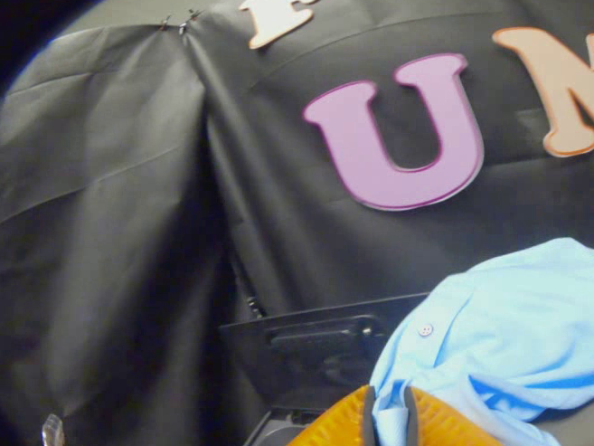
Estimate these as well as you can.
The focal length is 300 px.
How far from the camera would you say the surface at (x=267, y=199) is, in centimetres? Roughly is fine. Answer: 61 centimetres
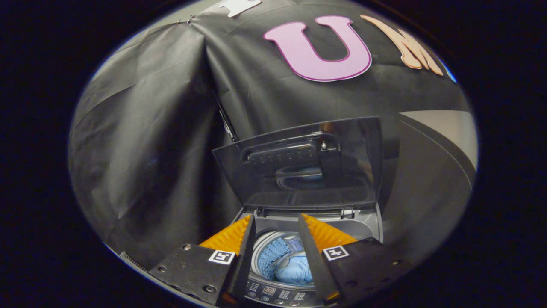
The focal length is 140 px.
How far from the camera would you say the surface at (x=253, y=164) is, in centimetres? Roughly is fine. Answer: 29 centimetres
